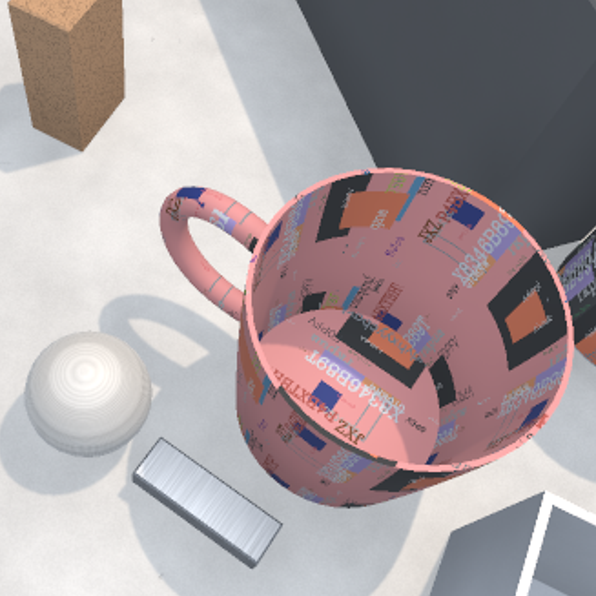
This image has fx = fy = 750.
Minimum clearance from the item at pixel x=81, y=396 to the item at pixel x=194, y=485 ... 0.007 m
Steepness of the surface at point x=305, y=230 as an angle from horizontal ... 86°
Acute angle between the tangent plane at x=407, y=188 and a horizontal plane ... 88°
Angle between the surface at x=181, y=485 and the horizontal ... 0°
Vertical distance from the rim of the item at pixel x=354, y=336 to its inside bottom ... 0.082 m
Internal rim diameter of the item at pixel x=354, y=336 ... 0.090 m
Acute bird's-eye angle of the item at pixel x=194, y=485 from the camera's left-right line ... 32°
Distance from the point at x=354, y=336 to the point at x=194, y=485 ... 0.090 m
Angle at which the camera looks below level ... 61°
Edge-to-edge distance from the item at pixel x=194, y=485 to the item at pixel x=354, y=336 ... 0.013 m
